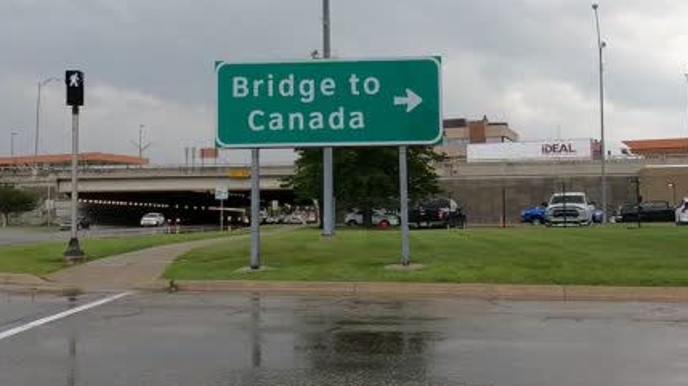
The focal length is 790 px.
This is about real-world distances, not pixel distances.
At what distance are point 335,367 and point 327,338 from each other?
1.55m

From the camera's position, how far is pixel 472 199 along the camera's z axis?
6635 centimetres

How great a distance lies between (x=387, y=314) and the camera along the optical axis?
1102 centimetres

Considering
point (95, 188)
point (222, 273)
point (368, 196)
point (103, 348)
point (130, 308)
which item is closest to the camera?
point (103, 348)

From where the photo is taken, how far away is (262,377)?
703 centimetres

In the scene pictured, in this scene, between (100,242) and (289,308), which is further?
(100,242)

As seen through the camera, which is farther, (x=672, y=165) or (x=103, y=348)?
(x=672, y=165)

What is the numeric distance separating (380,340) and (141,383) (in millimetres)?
2999

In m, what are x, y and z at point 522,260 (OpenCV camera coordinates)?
(3.75, 1.41, 16.63)

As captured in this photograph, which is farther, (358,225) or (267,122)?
(358,225)

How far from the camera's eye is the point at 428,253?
58.6 feet

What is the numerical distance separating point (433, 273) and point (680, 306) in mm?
4407

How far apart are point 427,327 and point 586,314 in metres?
2.66

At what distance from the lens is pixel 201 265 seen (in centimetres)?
1686

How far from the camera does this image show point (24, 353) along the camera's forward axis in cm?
813

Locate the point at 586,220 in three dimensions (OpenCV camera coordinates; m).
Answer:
(11.88, 1.33, 38.71)

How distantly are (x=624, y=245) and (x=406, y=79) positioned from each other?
790 cm

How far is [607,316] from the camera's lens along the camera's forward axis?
10.9 metres

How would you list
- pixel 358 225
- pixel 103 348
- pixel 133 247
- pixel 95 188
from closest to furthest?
pixel 103 348 < pixel 133 247 < pixel 358 225 < pixel 95 188

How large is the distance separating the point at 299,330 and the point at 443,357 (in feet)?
7.43

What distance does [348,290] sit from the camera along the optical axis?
1390 cm

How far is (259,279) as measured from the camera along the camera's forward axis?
14.7 metres

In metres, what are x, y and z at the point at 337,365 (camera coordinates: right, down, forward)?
(-0.06, 1.63, 7.49)
